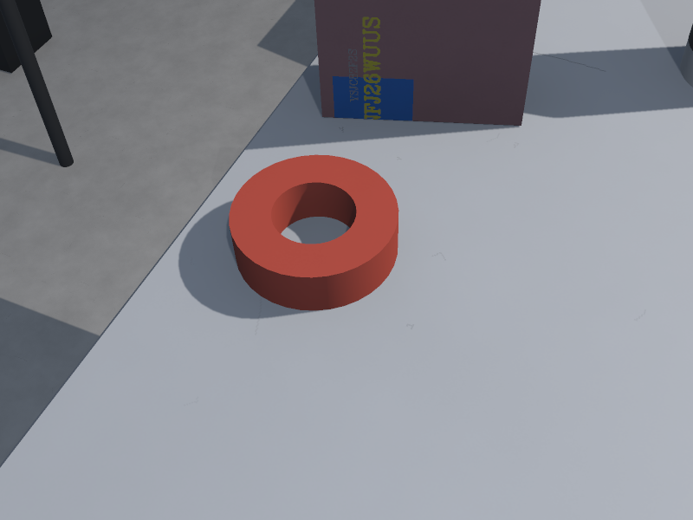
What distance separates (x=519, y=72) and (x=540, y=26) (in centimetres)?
8.4

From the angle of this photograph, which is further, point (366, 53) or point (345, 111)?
point (345, 111)

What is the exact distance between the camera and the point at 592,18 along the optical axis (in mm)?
429

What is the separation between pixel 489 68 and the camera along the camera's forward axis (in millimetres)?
356

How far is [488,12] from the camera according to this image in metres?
0.336

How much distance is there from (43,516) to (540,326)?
0.580 feet

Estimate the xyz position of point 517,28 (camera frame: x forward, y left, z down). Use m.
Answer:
(0.340, -0.068, -0.092)

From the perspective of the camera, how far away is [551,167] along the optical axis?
1.180 feet

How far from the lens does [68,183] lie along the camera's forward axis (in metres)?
1.675

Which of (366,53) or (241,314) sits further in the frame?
(366,53)

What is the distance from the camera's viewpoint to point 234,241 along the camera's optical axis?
313 mm

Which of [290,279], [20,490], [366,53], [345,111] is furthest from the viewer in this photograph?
[345,111]

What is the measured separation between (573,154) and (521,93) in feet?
0.112

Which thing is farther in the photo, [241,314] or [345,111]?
[345,111]

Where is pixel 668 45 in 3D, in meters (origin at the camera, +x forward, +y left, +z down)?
(0.412, -0.155, -0.103)

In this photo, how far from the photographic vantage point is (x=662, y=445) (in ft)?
0.900

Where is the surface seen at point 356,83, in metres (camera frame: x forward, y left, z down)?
(0.369, -0.004, -0.076)

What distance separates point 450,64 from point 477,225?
70 millimetres

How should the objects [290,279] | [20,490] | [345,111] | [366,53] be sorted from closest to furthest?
[20,490], [290,279], [366,53], [345,111]

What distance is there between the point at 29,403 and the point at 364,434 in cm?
119.4

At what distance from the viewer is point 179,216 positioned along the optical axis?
1.607m

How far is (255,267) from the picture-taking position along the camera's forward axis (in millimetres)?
307

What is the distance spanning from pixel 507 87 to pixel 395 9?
0.060 meters
